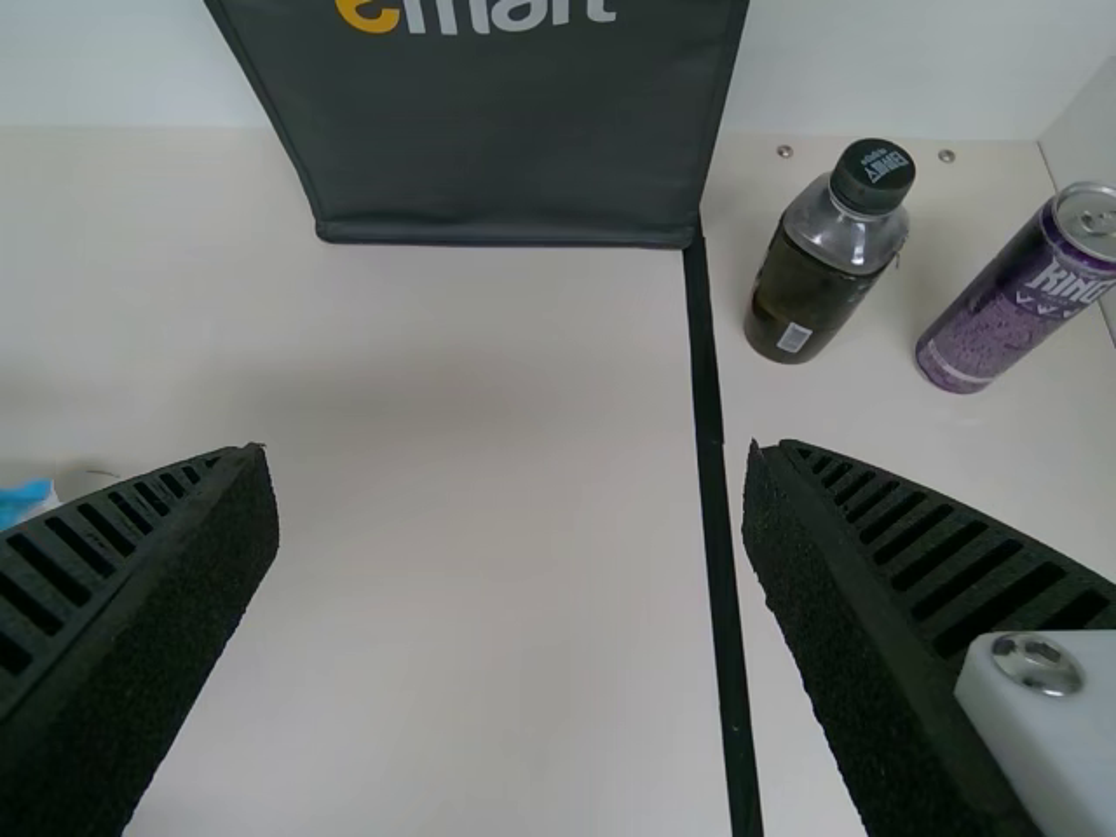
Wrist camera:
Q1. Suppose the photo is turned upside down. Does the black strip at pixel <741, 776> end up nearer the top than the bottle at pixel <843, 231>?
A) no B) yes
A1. B

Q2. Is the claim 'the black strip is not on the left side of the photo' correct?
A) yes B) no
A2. A

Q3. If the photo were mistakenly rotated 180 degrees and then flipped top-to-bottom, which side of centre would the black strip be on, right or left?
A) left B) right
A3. A

